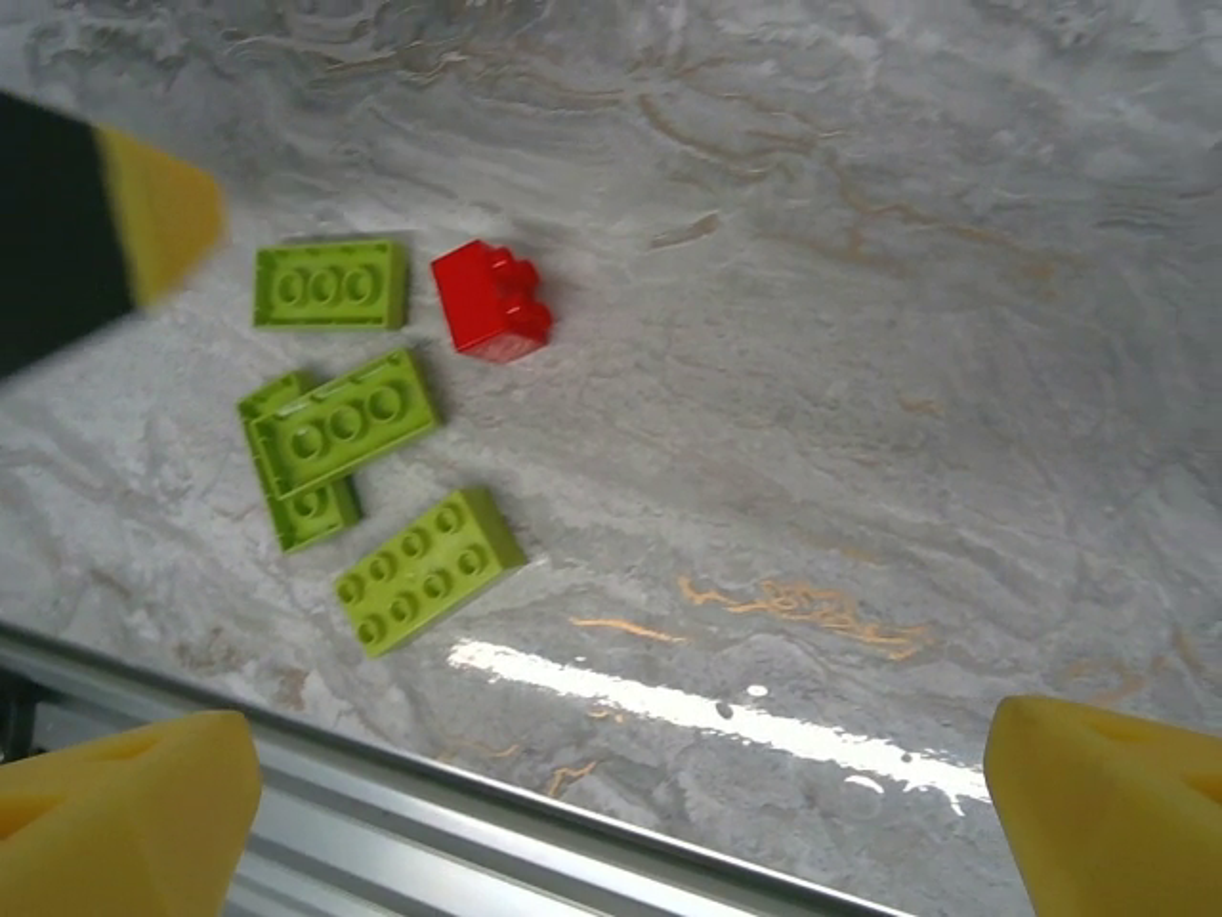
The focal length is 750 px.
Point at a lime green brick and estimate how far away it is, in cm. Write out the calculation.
Pixel: (455, 549)
Endpoints: (349, 620), (502, 518)
Size in the image = sqrt((502 - 349)^2 + (620 - 518)^2) = 184 px
Actual size: about 6.7 cm
Depth = focal length * actual size / size in the image = 750 * 6.7 / 184 = 27.3 cm
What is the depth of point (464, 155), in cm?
27.0
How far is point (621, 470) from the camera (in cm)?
24.9
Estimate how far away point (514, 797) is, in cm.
26.4
